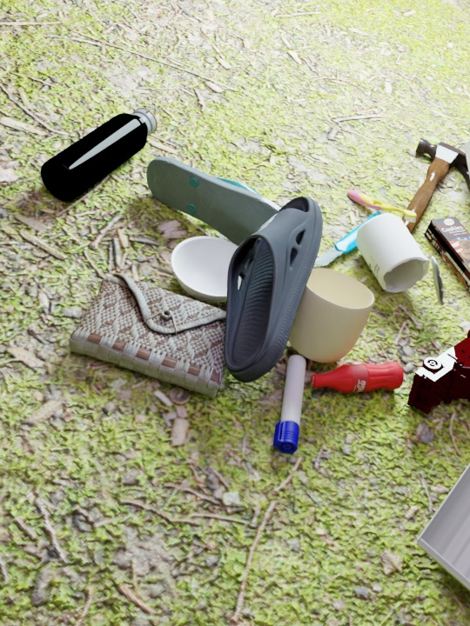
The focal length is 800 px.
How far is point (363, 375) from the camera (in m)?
0.986
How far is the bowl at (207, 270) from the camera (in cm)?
105.0
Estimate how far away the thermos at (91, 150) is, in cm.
115.8
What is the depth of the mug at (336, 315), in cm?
102.0
